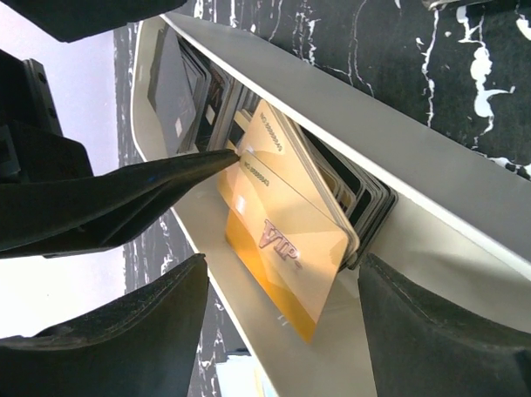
What is the distance that the fingertips are from the orange-yellow credit card at x=288, y=241? About 0.018 meters from the orange-yellow credit card at x=288, y=241.
